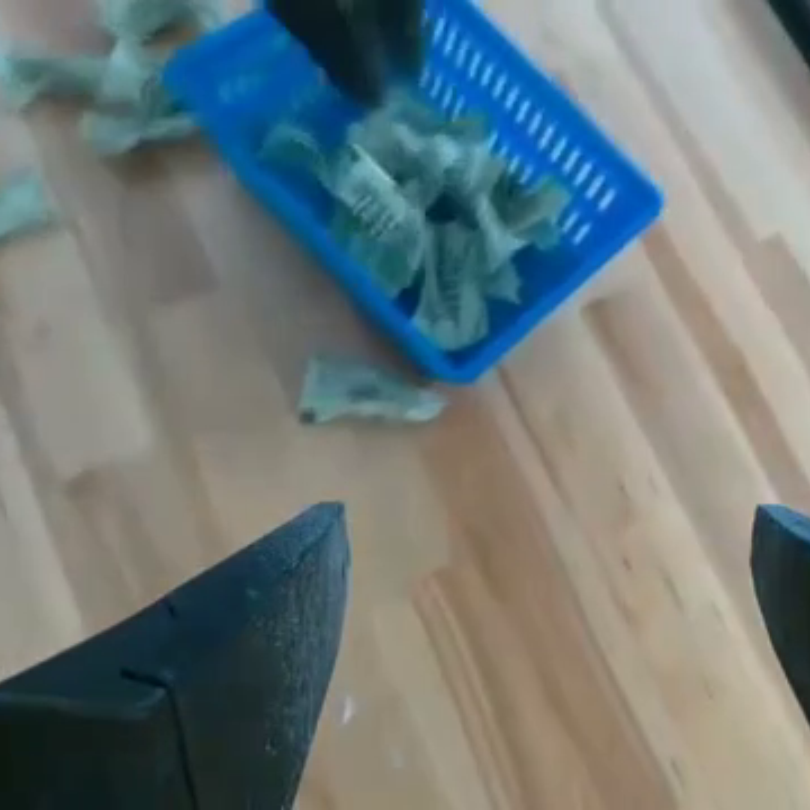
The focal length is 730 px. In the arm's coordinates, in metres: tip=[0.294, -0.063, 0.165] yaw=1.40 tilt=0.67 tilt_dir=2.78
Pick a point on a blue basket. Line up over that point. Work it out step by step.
Blue basket: at (241, 77)
Spot straight below the gripper: (449, 590)
Gap right in the image ≈ -0.086 m
Gap up in the image ≈ 0.180 m
Image right, in the arm's axes = (cos(yaw), sin(yaw)) = (cos(1.40), sin(1.40)) = (0.170, 0.985)
Image up, in the arm's axes = (-sin(yaw), cos(yaw)) = (-0.985, 0.170)
Move = gap right × image right + gap up × image up = -0.086 × (0.170, 0.985) + 0.180 × (-0.985, 0.170) = (-0.192, -0.054) m
New position = tip + move = (0.294, -0.063) + (-0.192, -0.054) = (0.102, -0.117) m
Distance to move = √((-0.192)² + (-0.054)²) = 0.199 m
Lined up to begin with (within 0.02 m)? 0.199 ≥ 0.02, so no
